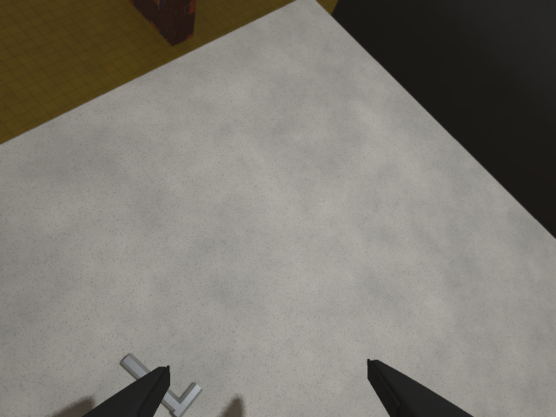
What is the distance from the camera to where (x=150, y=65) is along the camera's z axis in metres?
1.382

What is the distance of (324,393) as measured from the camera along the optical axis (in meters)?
0.276

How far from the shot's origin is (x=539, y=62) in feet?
1.381

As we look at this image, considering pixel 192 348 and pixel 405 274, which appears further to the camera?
pixel 405 274

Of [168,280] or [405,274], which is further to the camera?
[405,274]

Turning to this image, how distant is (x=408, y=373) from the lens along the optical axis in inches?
11.88

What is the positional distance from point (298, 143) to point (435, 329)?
0.216 m

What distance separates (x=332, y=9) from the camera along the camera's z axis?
5.952ft

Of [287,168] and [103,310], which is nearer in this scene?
[103,310]

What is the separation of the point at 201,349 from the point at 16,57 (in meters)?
1.439

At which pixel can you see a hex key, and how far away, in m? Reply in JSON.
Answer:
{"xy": [170, 397], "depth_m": 0.240}

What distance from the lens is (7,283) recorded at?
0.243 m

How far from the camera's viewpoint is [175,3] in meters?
1.271

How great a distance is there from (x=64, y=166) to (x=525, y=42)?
1.661ft

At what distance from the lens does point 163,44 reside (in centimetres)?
143.5

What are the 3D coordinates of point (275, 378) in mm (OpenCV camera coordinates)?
(-2, 129, 270)

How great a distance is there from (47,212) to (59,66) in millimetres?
1280

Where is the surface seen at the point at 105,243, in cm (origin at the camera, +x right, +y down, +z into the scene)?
(-13.1, 2.7, 27.0)
